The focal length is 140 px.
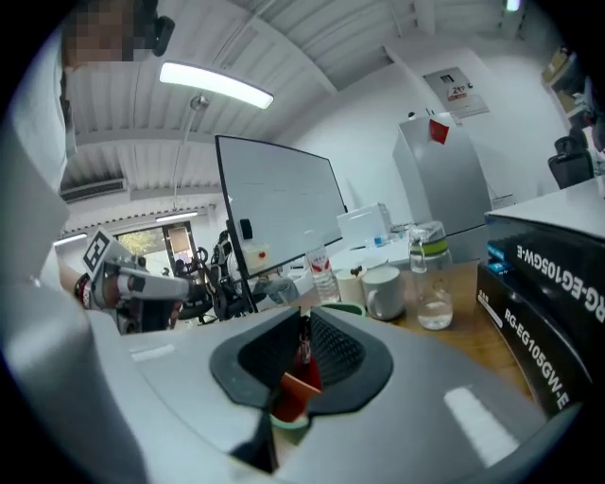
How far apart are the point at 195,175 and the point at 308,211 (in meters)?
3.410

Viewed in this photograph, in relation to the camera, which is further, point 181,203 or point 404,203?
point 181,203

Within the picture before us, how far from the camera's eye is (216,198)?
4269 mm

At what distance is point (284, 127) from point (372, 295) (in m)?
2.887

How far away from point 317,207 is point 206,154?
9.047 ft

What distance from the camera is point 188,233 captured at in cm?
431.5

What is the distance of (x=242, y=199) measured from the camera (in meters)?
0.774

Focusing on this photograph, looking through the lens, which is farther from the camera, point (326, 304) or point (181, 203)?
point (181, 203)

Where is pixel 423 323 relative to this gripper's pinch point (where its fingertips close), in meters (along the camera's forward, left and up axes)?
(0.089, -0.229, -0.105)

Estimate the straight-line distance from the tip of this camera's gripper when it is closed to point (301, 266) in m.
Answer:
2.148

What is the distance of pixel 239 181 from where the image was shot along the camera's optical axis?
2.563 feet

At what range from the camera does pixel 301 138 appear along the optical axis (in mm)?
1988

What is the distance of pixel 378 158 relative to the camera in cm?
138.8

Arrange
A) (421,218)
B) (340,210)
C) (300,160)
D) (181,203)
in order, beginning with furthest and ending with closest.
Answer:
(181,203), (340,210), (300,160), (421,218)

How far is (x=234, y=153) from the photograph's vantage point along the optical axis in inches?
30.97

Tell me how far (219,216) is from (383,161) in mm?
4893

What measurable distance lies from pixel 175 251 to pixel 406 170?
6176mm

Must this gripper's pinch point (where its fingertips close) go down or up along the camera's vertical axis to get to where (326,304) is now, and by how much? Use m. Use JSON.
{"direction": "down", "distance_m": 0.059}

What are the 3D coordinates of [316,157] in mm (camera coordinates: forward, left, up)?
(1364, -119, 852)

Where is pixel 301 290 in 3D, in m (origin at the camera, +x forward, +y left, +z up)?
(1.981, 0.053, -0.745)

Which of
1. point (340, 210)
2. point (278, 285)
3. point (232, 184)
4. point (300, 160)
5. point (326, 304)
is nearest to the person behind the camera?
point (326, 304)

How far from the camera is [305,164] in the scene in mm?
1225

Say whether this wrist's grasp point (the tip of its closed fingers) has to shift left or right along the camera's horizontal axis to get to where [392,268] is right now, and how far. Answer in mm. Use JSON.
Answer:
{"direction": "right", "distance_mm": 201}

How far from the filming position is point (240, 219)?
732mm

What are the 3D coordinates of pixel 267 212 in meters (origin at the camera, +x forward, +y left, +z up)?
(0.866, 0.236, 0.168)

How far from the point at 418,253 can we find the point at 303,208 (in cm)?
96.6

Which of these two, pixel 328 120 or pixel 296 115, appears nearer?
pixel 328 120
